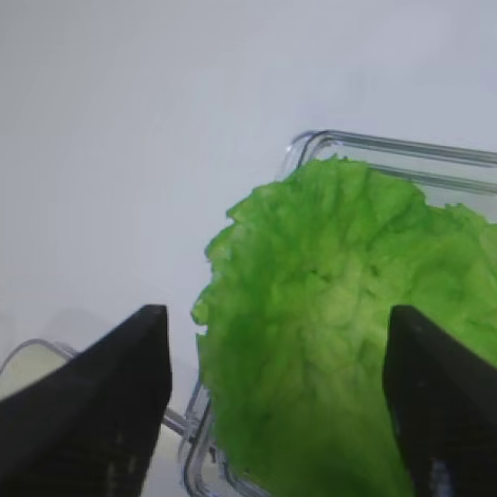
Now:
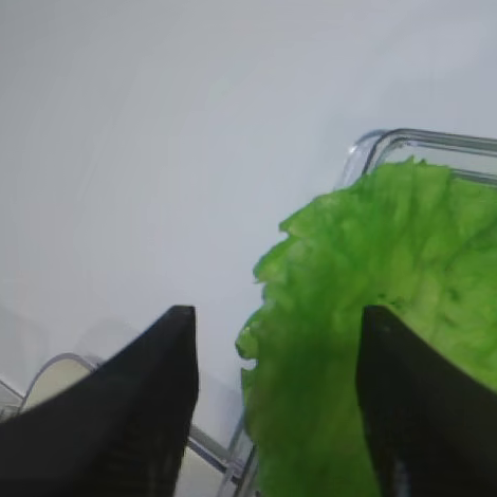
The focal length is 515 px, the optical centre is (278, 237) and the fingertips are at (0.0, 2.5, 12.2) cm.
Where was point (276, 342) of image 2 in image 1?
[224, 307]
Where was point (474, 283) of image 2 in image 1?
[390, 260]
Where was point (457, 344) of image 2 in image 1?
[376, 312]
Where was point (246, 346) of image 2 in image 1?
[200, 314]
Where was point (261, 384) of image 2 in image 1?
[212, 344]
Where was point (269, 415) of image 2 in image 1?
[219, 369]
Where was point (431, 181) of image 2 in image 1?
[353, 175]
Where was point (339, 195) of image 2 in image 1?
[275, 186]
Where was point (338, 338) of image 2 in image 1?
[276, 306]
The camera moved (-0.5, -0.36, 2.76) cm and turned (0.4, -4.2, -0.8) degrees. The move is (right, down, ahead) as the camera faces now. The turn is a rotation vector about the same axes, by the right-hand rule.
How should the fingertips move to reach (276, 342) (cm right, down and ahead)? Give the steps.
Match in image 1: (224, 307)
Lens distortion: small
Corrected for the turn = (224, 307) rotated by (-0.4, 4.2, 0.8) degrees = (261, 310)
Parallax in y = 310 - 342 = -32 px
Pixels from centre = 310 - 237 = 73 px
Depth = (focal length * move down - pixels from centre * move ahead) / parallax = (515 * (-0.36) - 73 * 2.76) / (-32) = (-185.4 - 201.48) / (-32) = -386.88 / (-32) = 12.1 cm
Right of the camera = (x - centre x) * depth / focal length = (276 - 278) * 12.1 / 515 = 0.0 cm
Down from the camera = (y - centre y) * depth / focal length = (342 - 237) * 12.1 / 515 = 2.5 cm
Offset = (right, down, depth) - fingertips = (0.0, 2.5, 12.1) - (0.0, 2.5, 12.2) = (0.0, 0.0, -0.1) cm
Would the fingertips close on that exact spot? yes
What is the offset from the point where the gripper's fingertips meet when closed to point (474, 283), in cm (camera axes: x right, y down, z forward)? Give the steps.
Match in image 1: (390, 260)
Lens distortion: small
Corrected for the turn = (390, 260) rotated by (-0.4, 4.2, 0.8) degrees = (430, 266)
Parallax in x = 430 - 474 = -44 px
Pixels from centre = 430 - 278 = 152 px
Depth = (focal length * move right - pixels from centre * move ahead) / parallax = (515 * (-0.5) - 152 * 2.76) / (-44) = (-257.5 - 419.52) / (-44) = -677.02 / (-44) = 15.4 cm
Right of the camera = (x - centre x) * depth / focal length = (474 - 278) * 15.4 / 515 = 5.9 cm
Down from the camera = (y - centre y) * depth / focal length = (283 - 237) * 15.4 / 515 = 1.4 cm
Offset = (right, down, depth) - fingertips = (5.9, 1.4, 15.4) - (0.0, 2.5, 12.2) = (5.9, -1.1, 3.2) cm
Would the fingertips close on that exact spot? no
